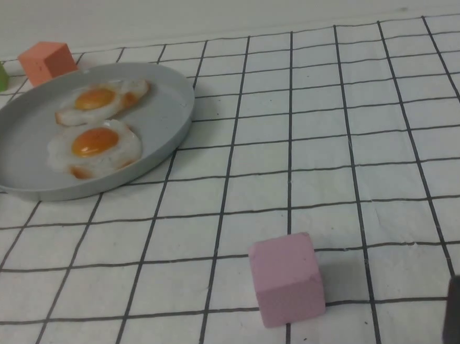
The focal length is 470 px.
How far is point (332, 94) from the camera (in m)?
0.431
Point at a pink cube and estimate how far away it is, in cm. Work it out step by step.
Position in the image: (284, 264)
Endpoints: (277, 238), (296, 320)
Apparent size = sqrt((296 - 277)**2 + (320 - 238)**2) = 84 px
True size ~ 4.6 cm
Distance = focal length * true size / apparent size = 470 * 4.6 / 84 = 25.7 cm
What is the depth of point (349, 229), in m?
0.308
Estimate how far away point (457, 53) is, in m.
0.458
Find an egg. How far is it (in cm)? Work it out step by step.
Position in the image: (93, 149)
Endpoints: (47, 159), (141, 141)
Apparent size = sqrt((141 - 47)**2 + (159 - 141)**2) = 96 px
True size ~ 7.6 cm
Distance = focal length * true size / apparent size = 470 * 7.6 / 96 = 37.2 cm
